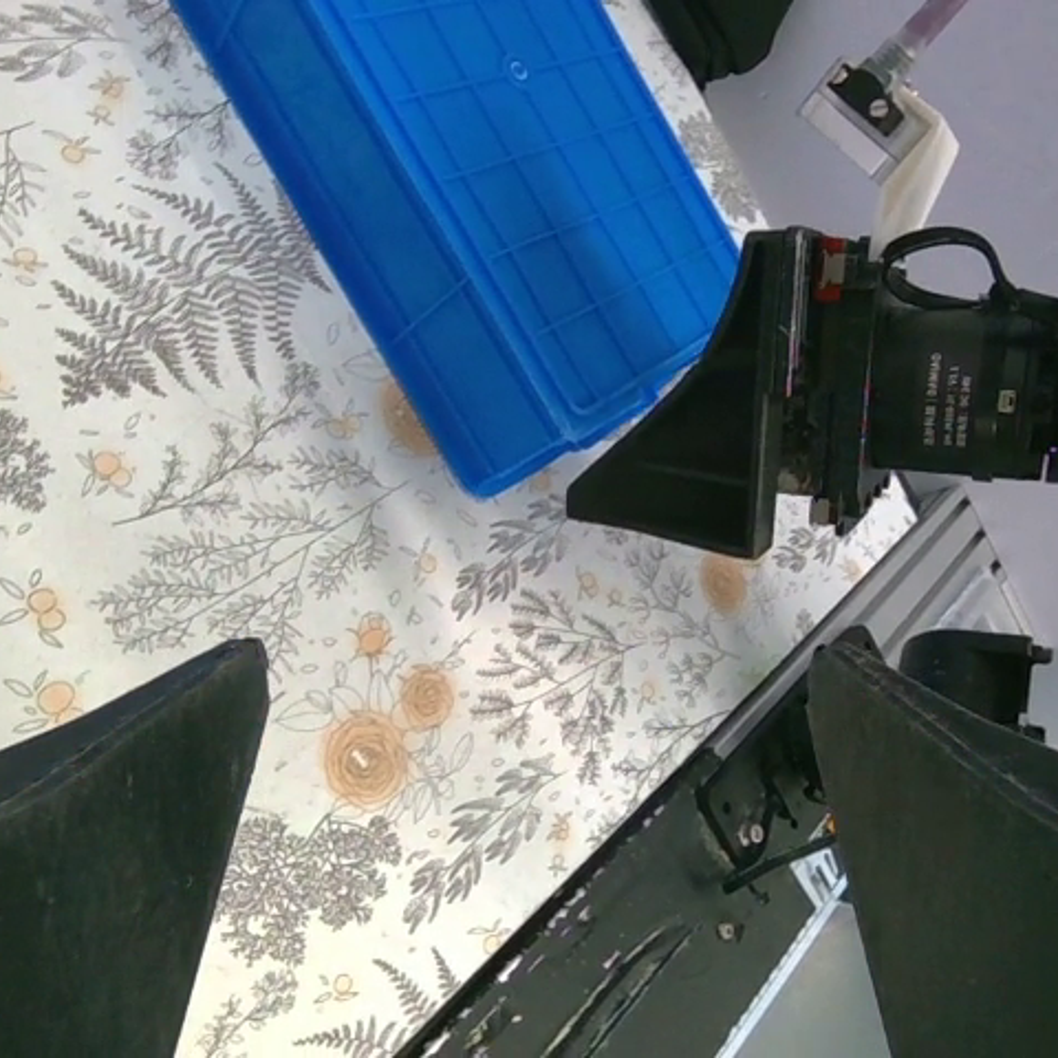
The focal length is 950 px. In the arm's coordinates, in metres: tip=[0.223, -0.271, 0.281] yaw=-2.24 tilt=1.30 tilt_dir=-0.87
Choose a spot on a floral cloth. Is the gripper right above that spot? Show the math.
Floral cloth: pixel (25, 452)
Going straight down, the gripper lands at: (118, 794)
Offset right in the picture ≈ -0.055 m
Offset up in the picture ≈ 0.125 m
Picture right, in the arm's axes = (cos(yaw), sin(yaw)) = (cos(-2.24), sin(-2.24)) = (-0.620, -0.784)
Picture up, in the arm's axes = (-sin(yaw), cos(yaw)) = (0.784, -0.620)
Move = offset right × picture right + offset up × picture up = -0.055 × (-0.620, -0.784) + 0.125 × (0.784, -0.620) = (0.132, -0.034) m
New position = tip + move = (0.223, -0.271) + (0.132, -0.034) = (0.355, -0.305) m
Distance to move = √(0.132² + (-0.034)²) = 0.136 m
Lined up (within 0.02 m)? 0.136 ≥ 0.02, so no
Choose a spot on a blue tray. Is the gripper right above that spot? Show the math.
Blue tray: pixel (468, 144)
Going straight down, the gripper lands at: (118, 794)
Offset right in the picture ≈ 0.086 m
Offset up in the picture ≈ 0.288 m
Picture right, in the arm's axes = (cos(yaw), sin(yaw)) = (cos(-2.24), sin(-2.24)) = (-0.620, -0.784)
Picture up, in the arm's axes = (-sin(yaw), cos(yaw)) = (0.784, -0.620)
Move = offset right × picture right + offset up × picture up = 0.086 × (-0.620, -0.784) + 0.288 × (0.784, -0.620) = (0.172, -0.246) m
New position = tip + move = (0.223, -0.271) + (0.172, -0.246) = (0.395, -0.517) m
Distance to move = √(0.172² + (-0.246)²) = 0.300 m
Lined up (within 0.02 m)? 0.300 ≥ 0.02, so no
